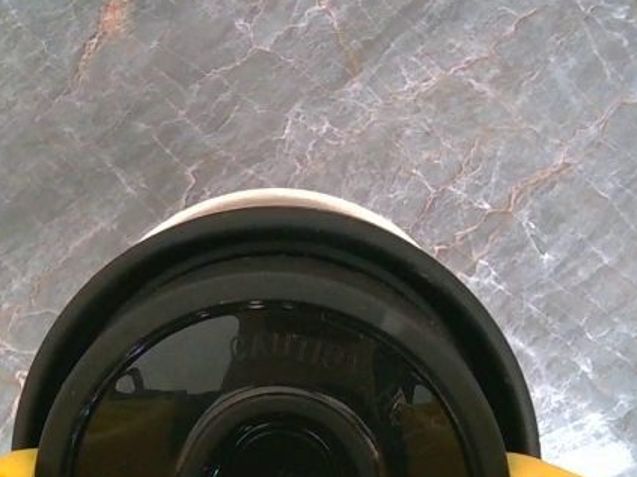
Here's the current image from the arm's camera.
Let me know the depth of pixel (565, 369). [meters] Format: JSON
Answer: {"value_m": 0.241}
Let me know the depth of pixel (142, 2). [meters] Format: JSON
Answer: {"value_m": 0.240}
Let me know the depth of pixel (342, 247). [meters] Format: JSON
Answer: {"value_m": 0.091}
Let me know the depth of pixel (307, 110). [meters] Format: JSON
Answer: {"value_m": 0.242}
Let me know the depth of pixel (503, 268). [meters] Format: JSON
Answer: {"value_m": 0.242}
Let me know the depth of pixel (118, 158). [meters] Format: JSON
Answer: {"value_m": 0.234}
